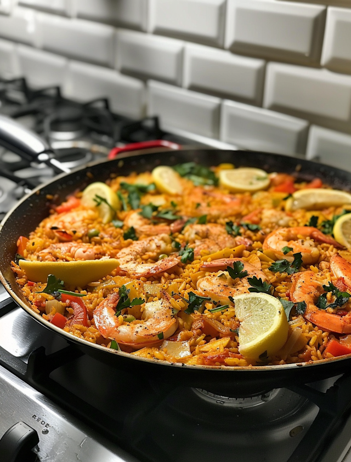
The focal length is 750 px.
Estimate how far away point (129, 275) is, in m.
0.650
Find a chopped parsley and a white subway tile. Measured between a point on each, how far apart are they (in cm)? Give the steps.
Chopped parsley: pixel (57, 287), depth: about 62.6 cm
White subway tile: pixel (262, 129), depth: about 87.7 cm
Difference across the image: about 26.1 cm
Depth difference = 87.7 - 62.6 = 25.1 cm
Straight-line distance = sqrt(difference across the image^2 + depth difference^2) = sqrt(26.1^2 + 25.1^2) = 36.2 cm
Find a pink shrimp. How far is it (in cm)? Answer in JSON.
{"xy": [298, 243], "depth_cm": 67.6}
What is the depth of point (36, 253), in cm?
67.4
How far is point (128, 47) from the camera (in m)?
0.965
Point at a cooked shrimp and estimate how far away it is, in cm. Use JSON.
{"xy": [139, 328], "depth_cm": 57.7}
